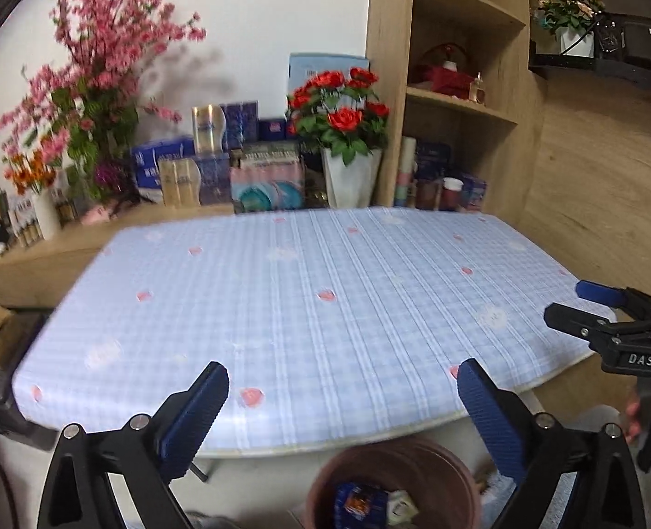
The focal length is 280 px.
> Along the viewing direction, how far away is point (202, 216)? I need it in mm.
802 millimeters.
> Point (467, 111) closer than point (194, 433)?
Nope.
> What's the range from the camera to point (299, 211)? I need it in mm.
772 millimeters.
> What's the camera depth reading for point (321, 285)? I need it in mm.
468 millimeters.
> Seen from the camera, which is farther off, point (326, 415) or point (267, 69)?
Point (267, 69).
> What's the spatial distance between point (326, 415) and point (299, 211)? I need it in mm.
590 millimeters.
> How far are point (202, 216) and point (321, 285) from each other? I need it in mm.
530 millimeters.
